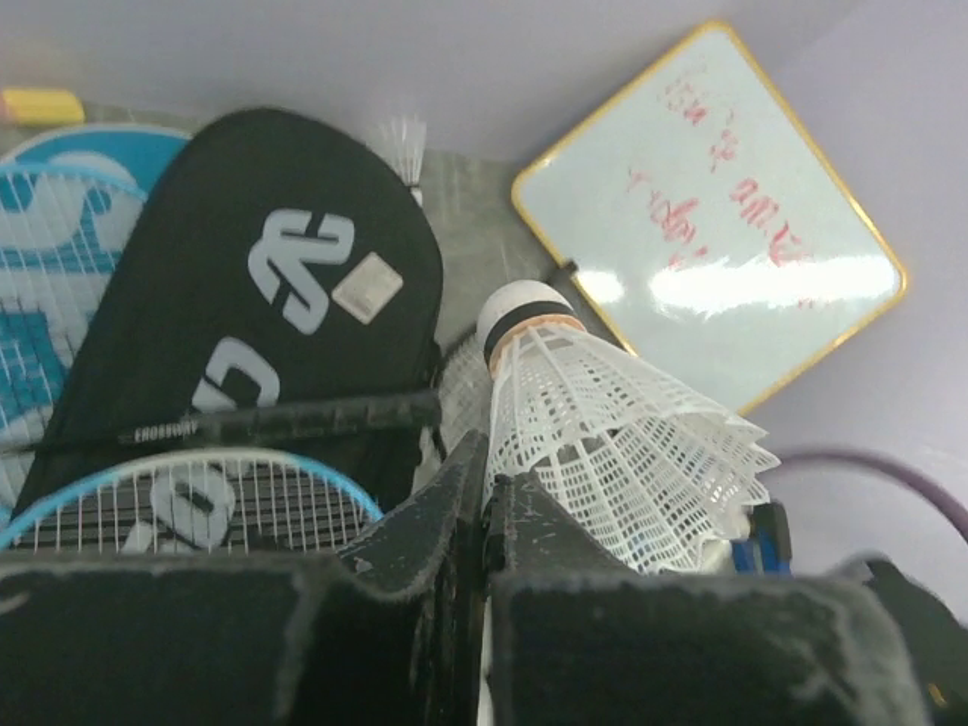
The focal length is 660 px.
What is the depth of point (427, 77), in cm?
57.5
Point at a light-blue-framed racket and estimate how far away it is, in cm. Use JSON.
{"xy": [227, 499], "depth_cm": 39.8}
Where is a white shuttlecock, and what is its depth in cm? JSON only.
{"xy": [645, 457], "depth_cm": 14.0}
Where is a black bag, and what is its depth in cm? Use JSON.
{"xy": [276, 291], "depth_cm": 47.6}
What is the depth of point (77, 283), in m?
0.402
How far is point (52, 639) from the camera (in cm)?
3.2
